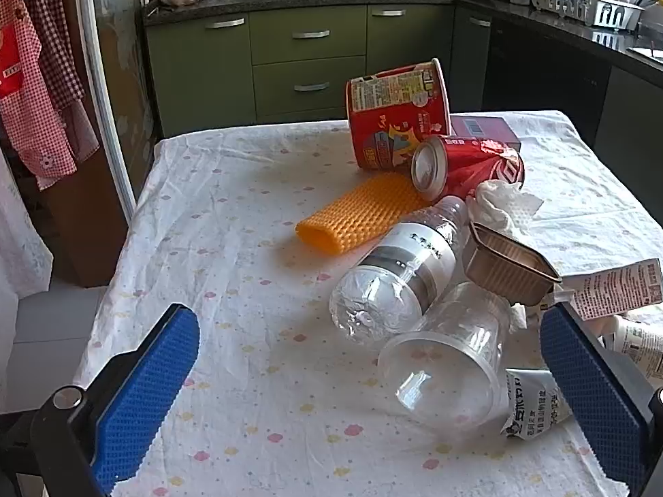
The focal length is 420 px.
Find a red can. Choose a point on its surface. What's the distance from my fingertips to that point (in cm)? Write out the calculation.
Where the fingertips would meet: pixel (362, 304), depth ≈ 13.1 cm
Red can: pixel (448, 165), depth ≈ 38.9 cm
Forward = object depth - fingertip depth = 38.9 - 13.1 = 25.8 cm
Right of the fingertips ≈ 8.1 cm
Down from the fingertips ≈ -6.2 cm
Distance = √(forward² + right² + down²) = √(25.8² + 8.1² + (-6.2)²) = 27.7 cm
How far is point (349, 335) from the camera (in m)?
0.29
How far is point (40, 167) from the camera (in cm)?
86.4
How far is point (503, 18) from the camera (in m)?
1.38
